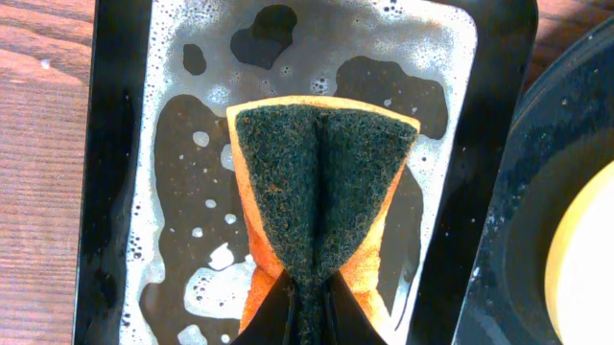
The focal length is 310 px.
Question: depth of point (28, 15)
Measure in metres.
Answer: roughly 0.152 metres

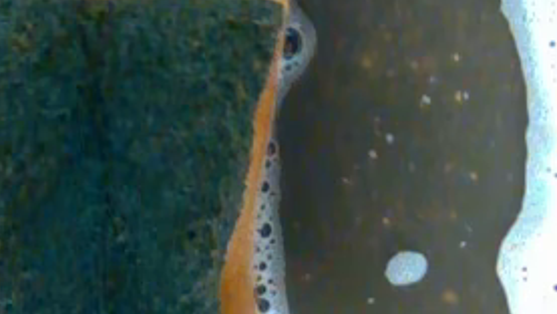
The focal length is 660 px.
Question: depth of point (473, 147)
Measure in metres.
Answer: roughly 0.121 metres

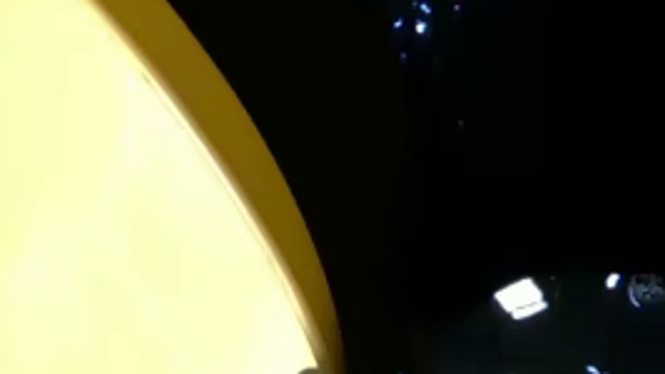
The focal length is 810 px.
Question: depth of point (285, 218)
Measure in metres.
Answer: roughly 0.093 metres

